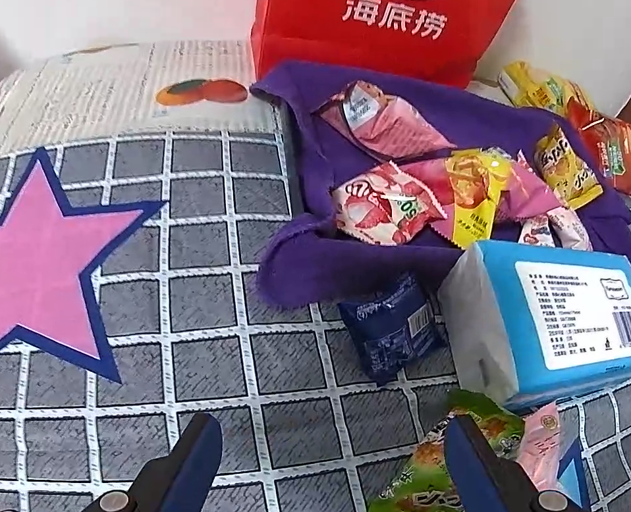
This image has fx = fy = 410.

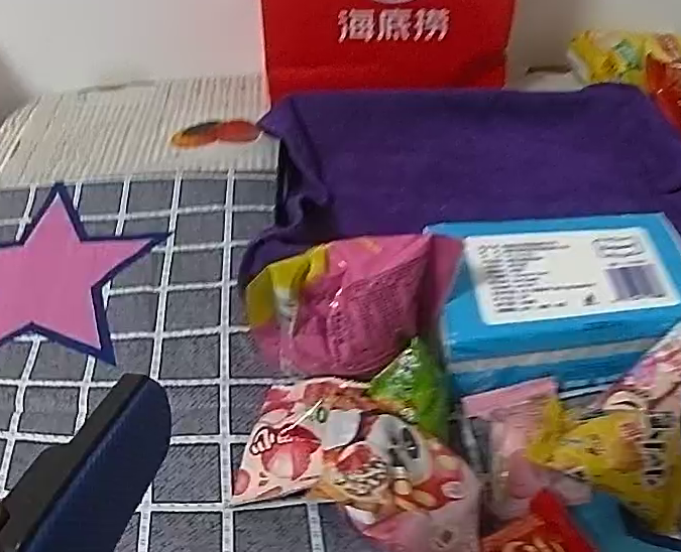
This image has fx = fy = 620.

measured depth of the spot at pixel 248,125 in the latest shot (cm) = 55.6
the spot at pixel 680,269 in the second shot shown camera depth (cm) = 32.2
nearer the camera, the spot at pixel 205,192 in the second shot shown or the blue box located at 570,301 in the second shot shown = blue box located at 570,301 in the second shot shown
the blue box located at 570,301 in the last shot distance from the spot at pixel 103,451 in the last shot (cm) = 27.2
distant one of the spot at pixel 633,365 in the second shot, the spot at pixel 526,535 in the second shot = spot at pixel 633,365 in the second shot
